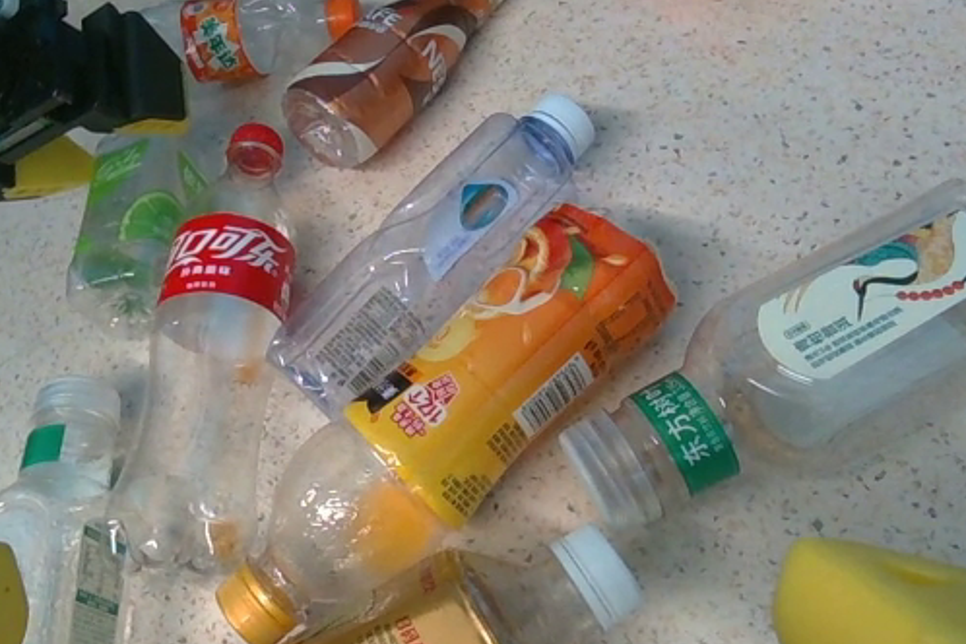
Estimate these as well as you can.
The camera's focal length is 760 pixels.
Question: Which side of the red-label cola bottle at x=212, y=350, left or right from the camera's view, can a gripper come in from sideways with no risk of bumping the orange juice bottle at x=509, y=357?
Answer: left

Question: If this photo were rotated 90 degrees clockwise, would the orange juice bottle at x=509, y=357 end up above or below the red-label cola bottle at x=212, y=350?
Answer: below

